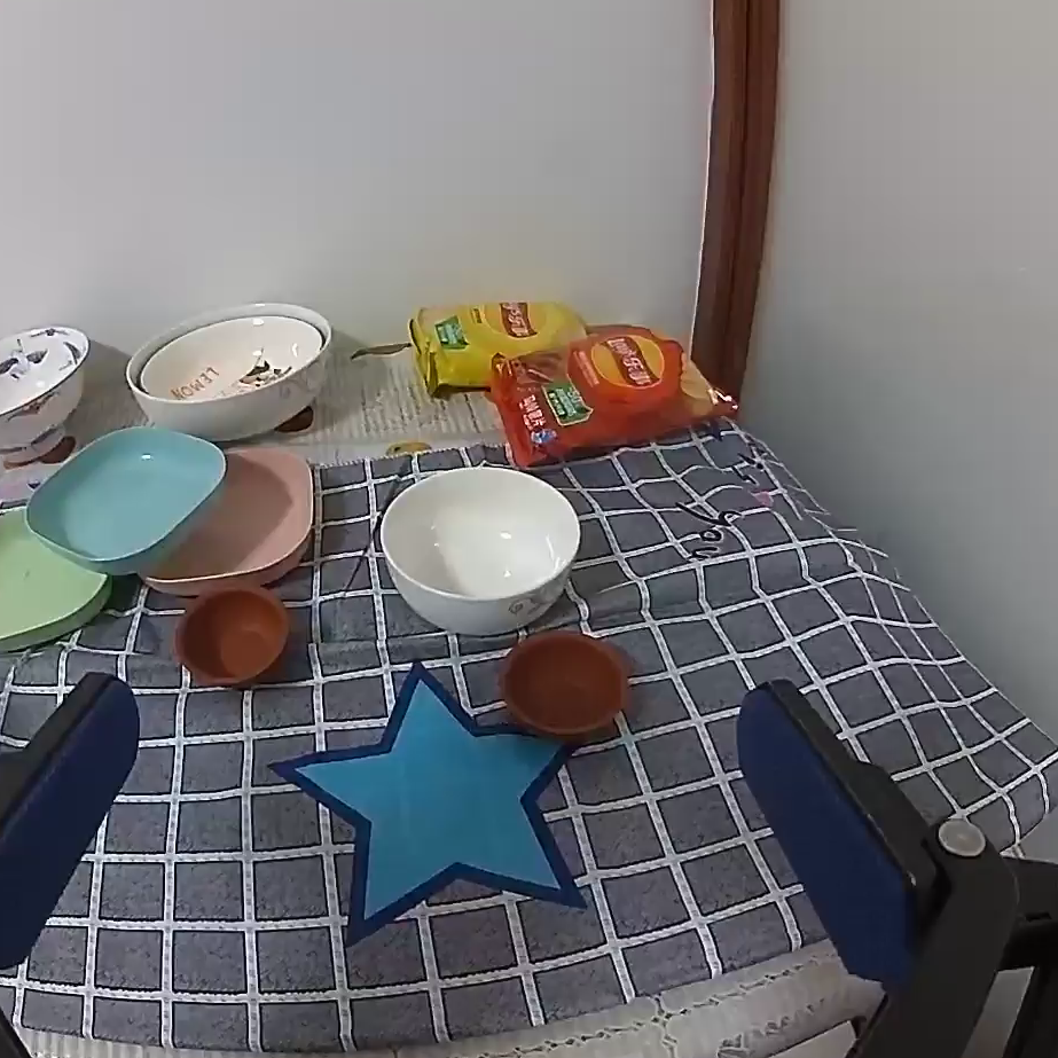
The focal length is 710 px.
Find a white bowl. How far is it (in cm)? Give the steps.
Pixel: (480, 549)
Endpoints: (382, 551), (577, 551)
Size in pixels = 577 - 382 = 195 px
Physical size ≈ 12.1 cm
Depth = focal length × physical size / size in pixels = 710 × 12.1 / 195 = 44.1 cm
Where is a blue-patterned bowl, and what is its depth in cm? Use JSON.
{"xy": [14, 383], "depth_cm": 66.5}
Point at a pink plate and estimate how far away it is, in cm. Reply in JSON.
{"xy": [255, 526], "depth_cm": 52.6}
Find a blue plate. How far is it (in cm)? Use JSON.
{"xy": [128, 498], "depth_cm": 50.6}
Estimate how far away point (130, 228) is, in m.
0.639
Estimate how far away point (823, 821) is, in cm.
8.0
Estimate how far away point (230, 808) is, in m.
0.341
